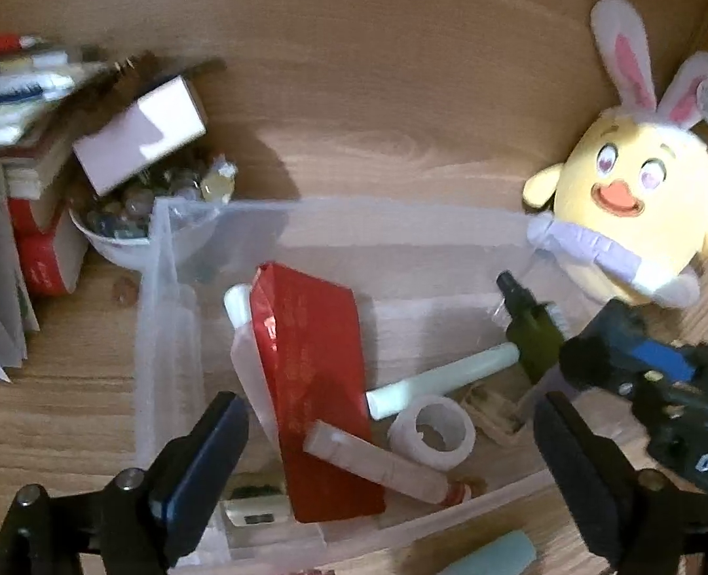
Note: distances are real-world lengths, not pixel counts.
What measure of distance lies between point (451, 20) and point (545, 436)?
28.0 centimetres

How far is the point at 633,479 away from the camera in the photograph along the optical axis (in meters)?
0.063

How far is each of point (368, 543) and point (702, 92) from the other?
428 millimetres

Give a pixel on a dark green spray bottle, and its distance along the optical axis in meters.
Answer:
(528,327), 0.240 meters

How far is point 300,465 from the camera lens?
0.153m

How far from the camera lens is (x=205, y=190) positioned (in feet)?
0.738

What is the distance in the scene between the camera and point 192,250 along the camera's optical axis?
20.0 centimetres

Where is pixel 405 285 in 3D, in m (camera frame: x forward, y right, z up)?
(0.271, 0.035, 0.002)

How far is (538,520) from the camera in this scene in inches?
7.03

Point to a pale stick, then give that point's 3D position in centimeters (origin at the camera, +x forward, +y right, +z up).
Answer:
[443, 380], at (21.3, 4.8, -5.1)

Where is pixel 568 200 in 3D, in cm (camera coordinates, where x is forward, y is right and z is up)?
(31.5, 18.9, 7.8)

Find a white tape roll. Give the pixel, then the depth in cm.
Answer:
(433,432), 20.4 cm

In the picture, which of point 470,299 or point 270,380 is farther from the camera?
point 470,299

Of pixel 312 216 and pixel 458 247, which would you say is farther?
pixel 458 247

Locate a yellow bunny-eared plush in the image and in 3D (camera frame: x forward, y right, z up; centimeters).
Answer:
[633, 213], at (25.8, 21.8, 6.0)

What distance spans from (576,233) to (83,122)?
340 millimetres

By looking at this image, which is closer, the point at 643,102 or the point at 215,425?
the point at 215,425

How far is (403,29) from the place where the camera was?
243mm

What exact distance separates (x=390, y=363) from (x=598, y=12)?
33.4 cm

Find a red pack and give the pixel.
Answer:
(313, 383)

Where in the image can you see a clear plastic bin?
(162, 363)

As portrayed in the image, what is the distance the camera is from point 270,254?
217mm

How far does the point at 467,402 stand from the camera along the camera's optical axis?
21.4 centimetres
